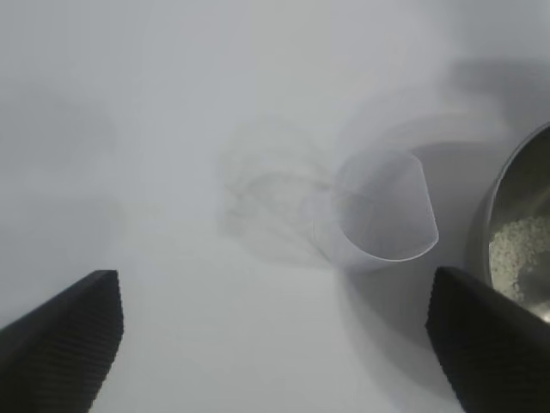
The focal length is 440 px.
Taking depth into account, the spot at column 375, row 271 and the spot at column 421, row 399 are 0.09 meters apart.
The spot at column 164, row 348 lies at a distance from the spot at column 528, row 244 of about 0.29 meters.
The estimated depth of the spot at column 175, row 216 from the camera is 0.34 meters.
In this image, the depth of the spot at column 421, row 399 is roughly 0.32 meters.
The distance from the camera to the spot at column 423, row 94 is 0.39 meters.
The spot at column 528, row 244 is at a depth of 0.35 meters.
